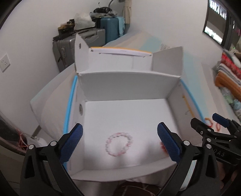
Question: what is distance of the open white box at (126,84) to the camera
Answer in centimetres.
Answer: Approximately 27.1 cm.

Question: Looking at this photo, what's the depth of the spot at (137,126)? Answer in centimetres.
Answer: Approximately 27.3 cm.

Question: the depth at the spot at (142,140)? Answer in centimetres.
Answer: Approximately 24.6 cm.

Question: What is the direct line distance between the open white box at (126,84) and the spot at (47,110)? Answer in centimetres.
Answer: Approximately 29.8 cm.

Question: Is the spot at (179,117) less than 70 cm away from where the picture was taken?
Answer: Yes.

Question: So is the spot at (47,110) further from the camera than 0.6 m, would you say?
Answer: No.

